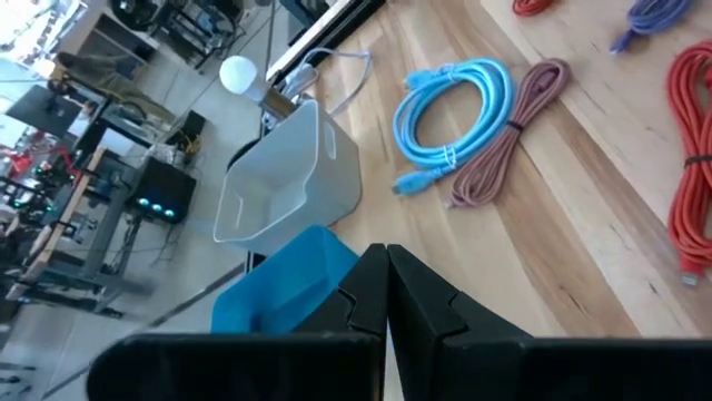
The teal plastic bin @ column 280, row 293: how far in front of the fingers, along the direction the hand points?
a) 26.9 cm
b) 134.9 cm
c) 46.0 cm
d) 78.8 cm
a) 26.9 cm
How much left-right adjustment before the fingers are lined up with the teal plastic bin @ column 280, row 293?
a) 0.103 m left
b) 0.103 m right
a) 0.103 m left
